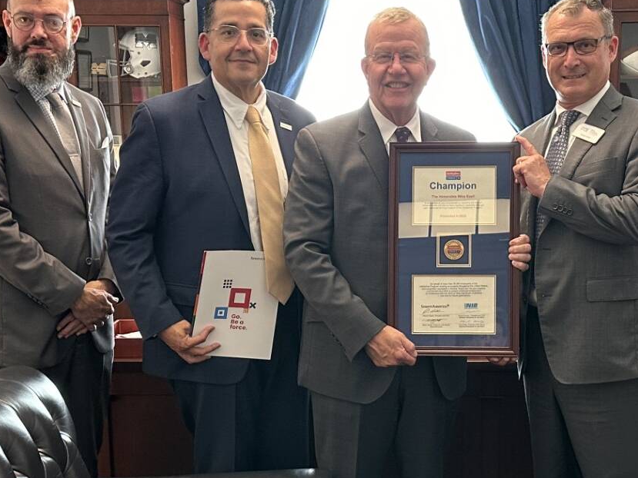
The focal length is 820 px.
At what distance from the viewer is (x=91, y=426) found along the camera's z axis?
2.38 metres

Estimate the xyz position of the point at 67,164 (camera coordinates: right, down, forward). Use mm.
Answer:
(-686, -205, 2277)

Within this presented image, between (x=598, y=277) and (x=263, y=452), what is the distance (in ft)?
3.25

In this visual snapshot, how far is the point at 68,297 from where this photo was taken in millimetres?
2197

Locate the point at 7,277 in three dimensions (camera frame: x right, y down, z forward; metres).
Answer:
(-0.82, 0.10, 2.21)

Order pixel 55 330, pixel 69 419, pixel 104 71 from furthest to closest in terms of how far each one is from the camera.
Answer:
pixel 104 71 > pixel 55 330 > pixel 69 419

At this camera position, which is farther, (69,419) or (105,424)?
(105,424)

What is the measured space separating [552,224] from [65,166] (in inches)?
51.5

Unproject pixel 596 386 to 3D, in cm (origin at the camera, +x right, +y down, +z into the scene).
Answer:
(66, 35, 191)

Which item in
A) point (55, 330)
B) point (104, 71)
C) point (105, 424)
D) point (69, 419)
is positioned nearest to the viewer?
point (69, 419)

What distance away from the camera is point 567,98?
199cm

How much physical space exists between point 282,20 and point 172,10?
1.99 ft

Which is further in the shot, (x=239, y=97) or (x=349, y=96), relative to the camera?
(x=349, y=96)

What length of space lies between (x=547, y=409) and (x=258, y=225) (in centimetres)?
87

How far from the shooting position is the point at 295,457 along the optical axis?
2.21 metres

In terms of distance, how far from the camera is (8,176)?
2.24 metres

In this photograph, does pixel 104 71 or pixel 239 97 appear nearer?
pixel 239 97

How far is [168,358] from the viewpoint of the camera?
2.12 meters

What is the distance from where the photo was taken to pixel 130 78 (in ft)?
13.8

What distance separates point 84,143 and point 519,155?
1.23m

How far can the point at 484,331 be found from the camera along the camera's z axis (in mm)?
1955

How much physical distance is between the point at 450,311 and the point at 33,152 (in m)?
1.19

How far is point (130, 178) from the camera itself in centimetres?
210
